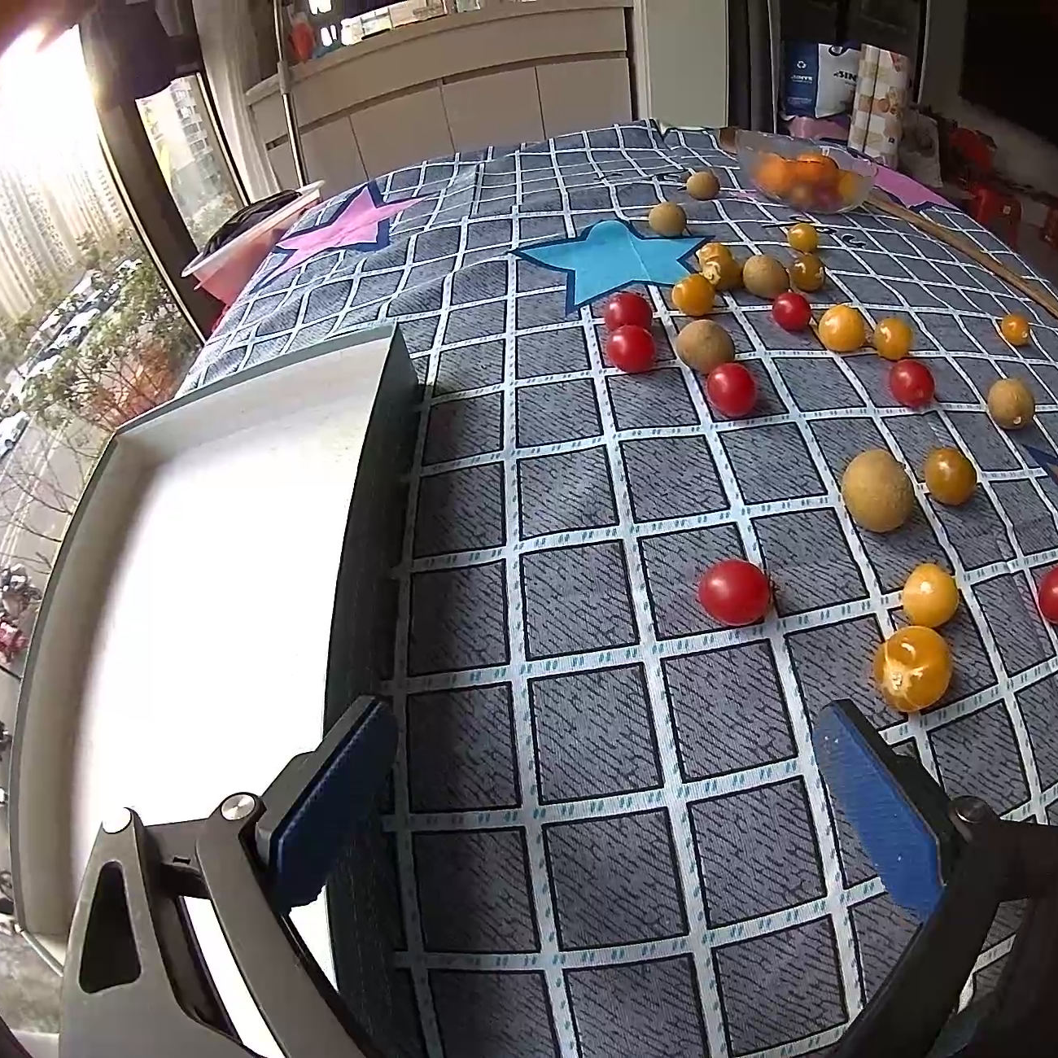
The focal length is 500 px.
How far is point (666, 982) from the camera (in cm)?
9.5
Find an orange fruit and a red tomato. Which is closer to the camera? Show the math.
Orange fruit: pixel (913, 668), depth ≈ 11.7 cm
Red tomato: pixel (734, 592), depth ≈ 13.9 cm
Comparison: 11.7 < 13.9
Answer: orange fruit
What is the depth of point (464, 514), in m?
0.175
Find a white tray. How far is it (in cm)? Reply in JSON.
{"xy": [216, 570], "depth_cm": 16.7}
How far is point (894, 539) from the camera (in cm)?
16.0
